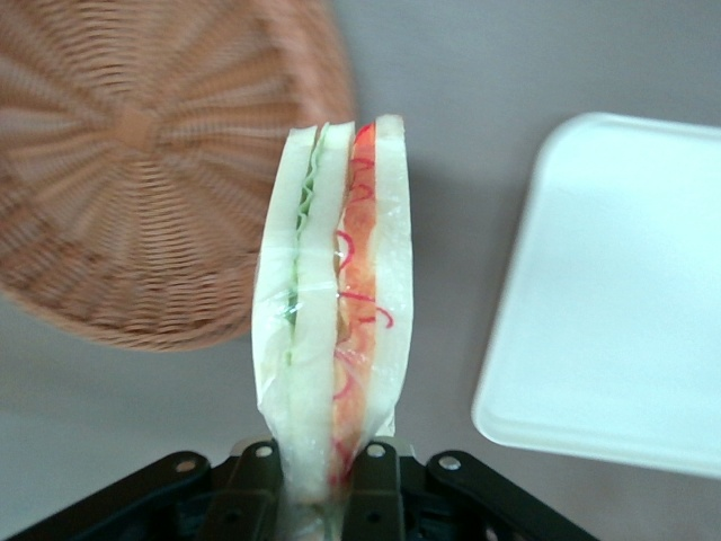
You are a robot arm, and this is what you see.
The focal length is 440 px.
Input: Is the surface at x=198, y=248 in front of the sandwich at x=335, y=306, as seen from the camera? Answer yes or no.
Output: No.
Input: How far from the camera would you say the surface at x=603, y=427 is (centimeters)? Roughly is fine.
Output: 37 centimeters.
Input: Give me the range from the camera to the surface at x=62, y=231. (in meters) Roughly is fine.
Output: 0.32 meters.
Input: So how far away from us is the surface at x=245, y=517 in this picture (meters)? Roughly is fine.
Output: 0.09 meters.
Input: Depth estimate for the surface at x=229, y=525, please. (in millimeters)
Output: 83 millimeters.
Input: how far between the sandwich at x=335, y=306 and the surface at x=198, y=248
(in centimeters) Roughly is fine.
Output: 22 centimeters.
